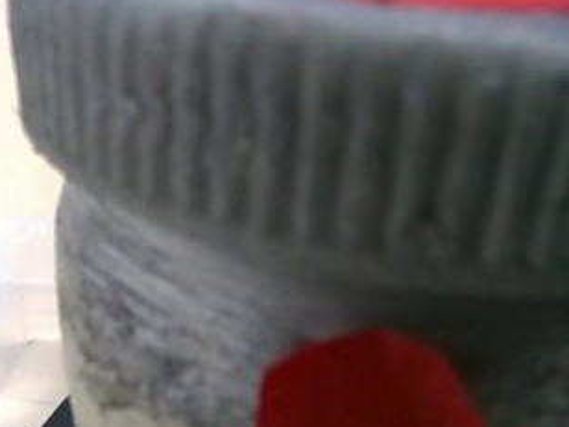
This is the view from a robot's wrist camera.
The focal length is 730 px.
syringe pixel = Syringe not visible
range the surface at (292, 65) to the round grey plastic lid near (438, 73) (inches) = 0.4
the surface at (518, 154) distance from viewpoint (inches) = 1.8
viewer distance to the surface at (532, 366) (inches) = 2.0
